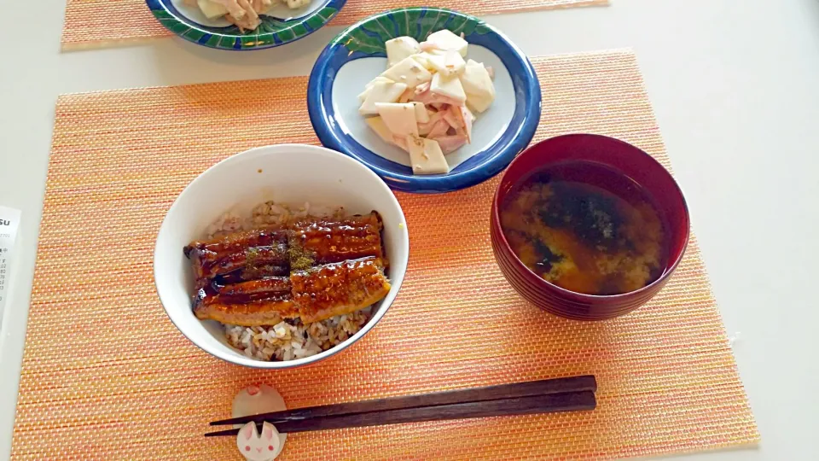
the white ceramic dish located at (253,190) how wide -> 0.136 m
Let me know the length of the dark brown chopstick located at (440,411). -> 0.206 m, roughly.
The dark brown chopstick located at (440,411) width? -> 0.007 m
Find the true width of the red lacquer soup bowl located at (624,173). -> That'd be about 0.103 m.
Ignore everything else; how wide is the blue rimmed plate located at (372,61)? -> My estimate is 0.149 m.
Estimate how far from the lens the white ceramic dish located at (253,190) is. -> Around 0.450 m.
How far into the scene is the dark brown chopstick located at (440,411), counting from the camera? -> The camera is 0.413 m from the dark brown chopstick located at (440,411).
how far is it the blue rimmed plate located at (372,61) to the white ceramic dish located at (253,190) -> The distance is about 0.133 m.
